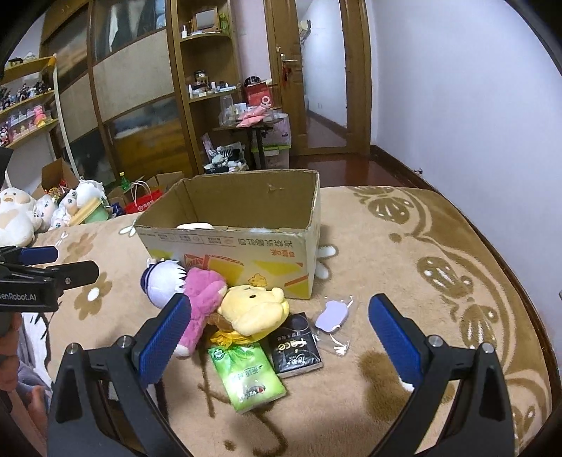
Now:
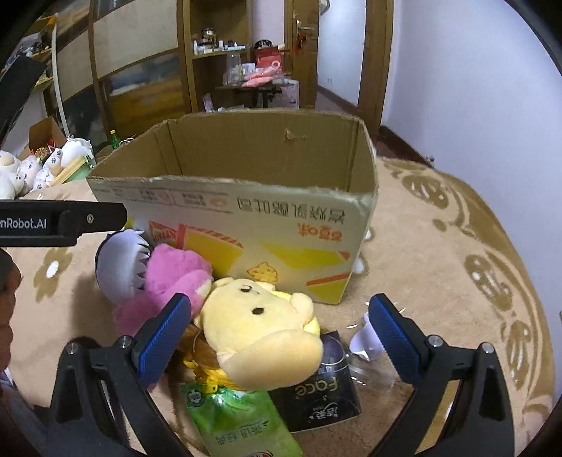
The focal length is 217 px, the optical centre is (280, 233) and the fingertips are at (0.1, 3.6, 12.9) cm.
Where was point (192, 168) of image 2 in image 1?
[204, 214]
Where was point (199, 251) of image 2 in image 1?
[217, 270]
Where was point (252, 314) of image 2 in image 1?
[249, 298]
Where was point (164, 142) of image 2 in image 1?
[183, 197]
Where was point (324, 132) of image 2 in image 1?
[294, 184]
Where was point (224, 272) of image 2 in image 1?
[234, 282]
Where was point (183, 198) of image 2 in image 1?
[208, 239]
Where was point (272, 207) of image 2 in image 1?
[256, 242]
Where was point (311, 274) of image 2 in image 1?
[285, 278]
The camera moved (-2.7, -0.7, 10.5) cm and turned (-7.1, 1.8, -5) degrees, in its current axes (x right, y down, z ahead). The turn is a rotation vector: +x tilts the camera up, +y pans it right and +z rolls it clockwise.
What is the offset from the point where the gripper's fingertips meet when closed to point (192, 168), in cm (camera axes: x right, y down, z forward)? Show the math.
Match in image 1: (204, 214)
Lens distortion: too large to triangulate
Estimated depth: about 28.2 cm
Right of the camera: about -12.5 cm
Down from the camera: about -9.2 cm
Offset = (right, down, depth) - fingertips = (-12.5, -9.2, 28.2) - (0.1, 3.6, 12.9) = (-12.6, -12.8, 15.3) cm
If I closed now, would that point be between the fingertips? no
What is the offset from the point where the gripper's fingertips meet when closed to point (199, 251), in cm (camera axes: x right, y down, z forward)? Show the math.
Match in image 1: (217, 270)
Lens distortion: too large to triangulate
Estimated depth: about 16.3 cm
Right of the camera: about -6.4 cm
Down from the camera: about 1.4 cm
Offset = (right, down, depth) - fingertips = (-6.4, 1.4, 16.3) - (0.1, 3.6, 12.9) = (-6.5, -2.2, 3.4) cm
If I closed now, would that point be between the fingertips? no
